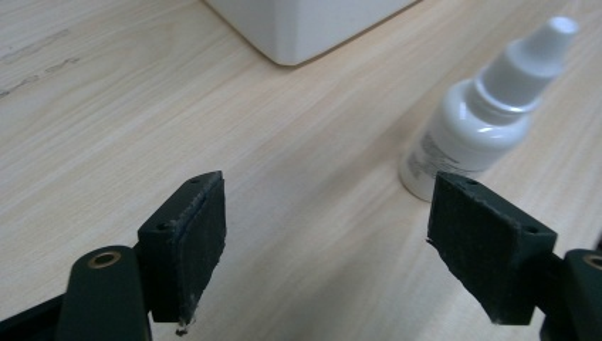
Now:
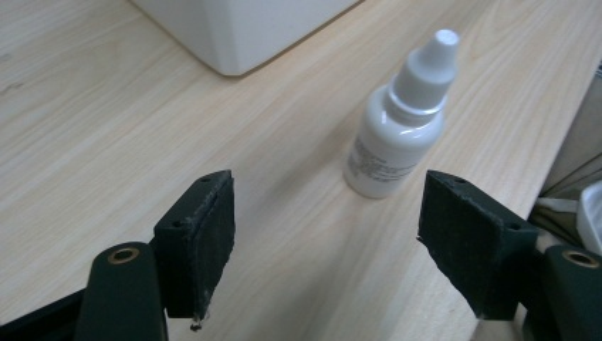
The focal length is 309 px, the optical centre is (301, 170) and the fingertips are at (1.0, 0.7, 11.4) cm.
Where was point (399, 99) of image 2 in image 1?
[487, 92]
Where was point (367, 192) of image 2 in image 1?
[424, 195]
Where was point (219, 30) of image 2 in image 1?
[284, 15]
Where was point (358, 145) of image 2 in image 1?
[427, 143]
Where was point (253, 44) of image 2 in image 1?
[315, 32]
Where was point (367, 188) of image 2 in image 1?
[426, 190]
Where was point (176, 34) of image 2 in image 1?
[232, 21]
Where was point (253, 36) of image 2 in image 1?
[316, 24]
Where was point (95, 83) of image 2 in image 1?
[149, 62]
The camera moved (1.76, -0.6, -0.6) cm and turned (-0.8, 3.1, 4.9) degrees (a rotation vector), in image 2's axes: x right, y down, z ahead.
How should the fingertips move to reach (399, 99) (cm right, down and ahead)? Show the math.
In image 1: (487, 92)
Lens distortion: small
Corrected for the turn = (487, 92) rotated by (0.8, -3.1, -4.9) degrees = (458, 75)
Disparity in x = 458 − 399 = 59 px
Pixels from centre = 458 − 301 = 157 px
Depth = (focal length × move right − pixels from centre × move ahead) / disparity = (309 × 1.76 − 157 × (-0.6)) / 59 = (543.84 − (-94.2)) / 59 = 638.04 / 59 = 10.8 cm
Right of the camera = (x − centre x) × depth / focal length = (399 − 301) × 10.8 / 309 = 3.4 cm
Down from the camera = (y − centre y) × depth / focal length = (99 − 170) × 10.8 / 309 = -2.5 cm
Offset = (right, down, depth) − fingertips = (3.4, -2.5, 10.8) − (1.0, 0.7, 11.4) = (2.4, -3.2, -0.6) cm
Between the fingers? no
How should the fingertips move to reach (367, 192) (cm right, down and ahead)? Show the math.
In image 1: (424, 195)
Lens distortion: small
Corrected for the turn = (424, 195) rotated by (0.8, -3.1, -4.9) degrees = (406, 181)
Disparity in x = 406 − 367 = 39 px
Pixels from centre = 406 − 301 = 105 px
Depth = (focal length × move right − pixels from centre × move ahead) / disparity = (309 × 1.76 − 105 × (-0.6)) / 39 = (543.84 − (-63)) / 39 = 606.84 / 39 = 15.6 cm
Right of the camera = (x − centre x) × depth / focal length = (367 − 301) × 15.6 / 309 = 3.3 cm
Down from the camera = (y − centre y) × depth / focal length = (192 − 170) × 15.6 / 309 = 1.1 cm
Offset = (right, down, depth) − fingertips = (3.3, 1.1, 15.6) − (1.0, 0.7, 11.4) = (2.3, 0.4, 4.2) cm
Between the fingers? no
